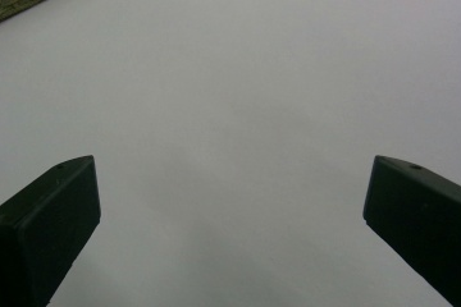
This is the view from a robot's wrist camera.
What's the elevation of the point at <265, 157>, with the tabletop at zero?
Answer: ~0.0 cm
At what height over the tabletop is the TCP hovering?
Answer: ~8.1 cm
